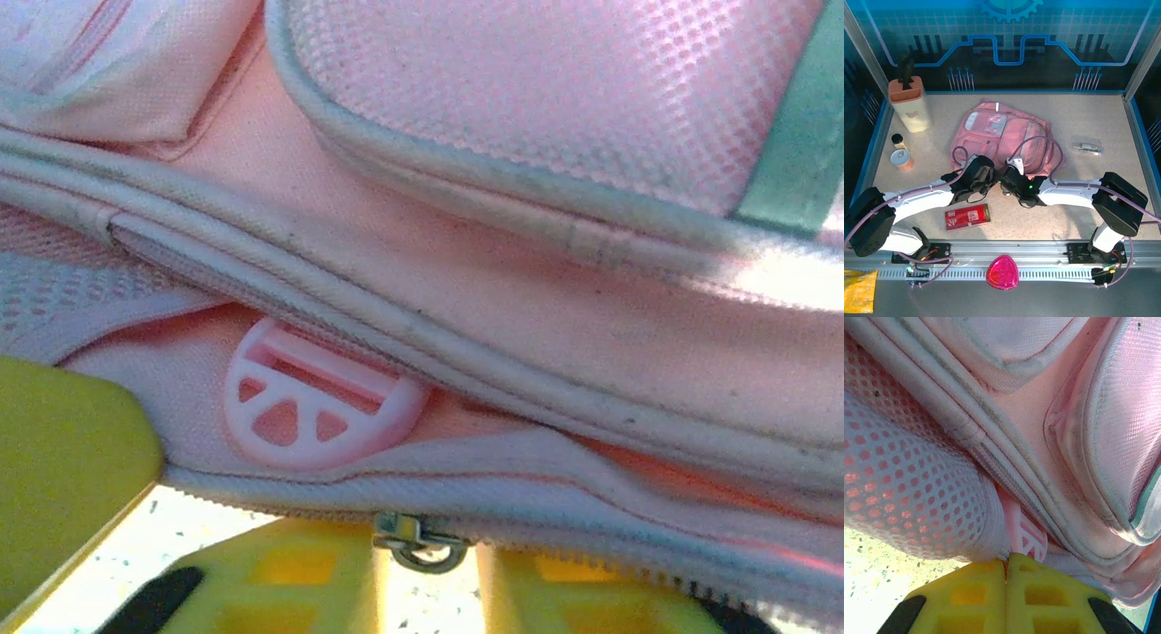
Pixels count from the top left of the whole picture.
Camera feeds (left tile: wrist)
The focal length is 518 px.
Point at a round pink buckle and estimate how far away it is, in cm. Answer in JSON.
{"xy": [317, 404], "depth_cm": 7.5}
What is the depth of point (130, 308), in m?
0.085
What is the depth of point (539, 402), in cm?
7.5
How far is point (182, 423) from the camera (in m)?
0.077
